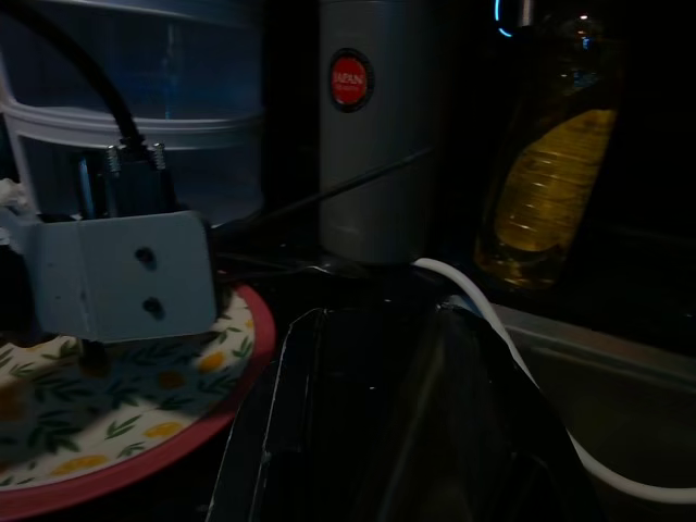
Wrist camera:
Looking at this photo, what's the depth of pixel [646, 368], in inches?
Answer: approx. 13.5 inches
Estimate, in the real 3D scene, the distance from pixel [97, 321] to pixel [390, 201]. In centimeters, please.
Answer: approx. 25.9 centimeters
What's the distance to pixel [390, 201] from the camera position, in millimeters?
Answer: approx. 374 millimeters
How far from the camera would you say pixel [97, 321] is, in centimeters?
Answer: approx. 16.2 centimeters
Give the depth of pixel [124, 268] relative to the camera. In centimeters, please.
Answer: approx. 15.7 centimeters
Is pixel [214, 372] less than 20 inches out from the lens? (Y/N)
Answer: Y
